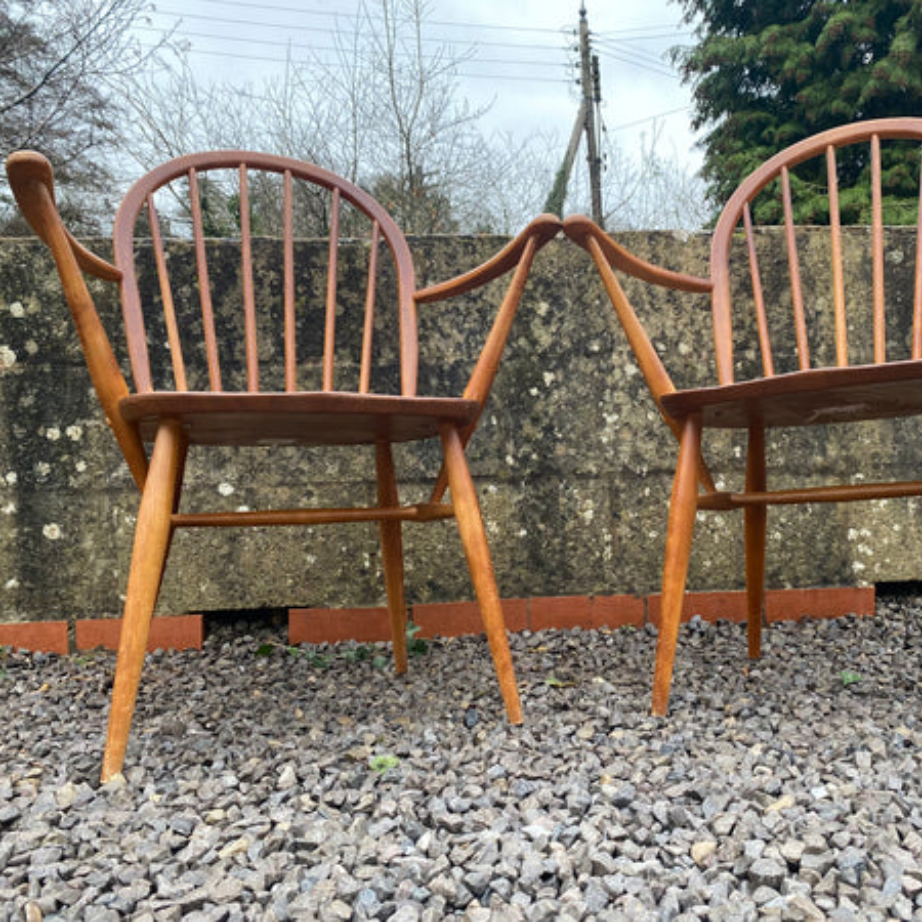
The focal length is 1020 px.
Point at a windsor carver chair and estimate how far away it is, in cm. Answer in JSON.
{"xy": [877, 353], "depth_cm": 139.6}
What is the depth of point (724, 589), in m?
1.751
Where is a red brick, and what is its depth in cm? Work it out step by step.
Position in the image: (158, 634)
Opposite edges: (74, 634), (203, 632)
Apparent size = sqrt((203 - 74)^2 + (634 - 632)^2) = 129 px
Actual size ≈ 20.9 cm
Distance = focal length * actual size / apparent size = 1020 * 20.9 / 129 = 165.3 cm
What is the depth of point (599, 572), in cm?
173.7
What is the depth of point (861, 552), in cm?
177.2
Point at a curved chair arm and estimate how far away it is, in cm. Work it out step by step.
Position in the image: (78, 294)
Opposite edges: (25, 150), (144, 482)
Apparent size = sqrt((144 - 25)^2 + (482 - 150)^2) = 353 px
Actual size ≈ 39.5 cm
Distance = focal length * actual size / apparent size = 1020 * 39.5 / 353 = 114.1 cm
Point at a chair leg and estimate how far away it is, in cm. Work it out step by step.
Position in the image: (142, 584)
Opposite edges: (105, 781), (171, 421)
Apparent size = sqrt((171 - 105)^2 + (781 - 421)^2) = 366 px
Actual size ≈ 39.6 cm
Distance = focal length * actual size / apparent size = 1020 * 39.6 / 366 = 110.4 cm
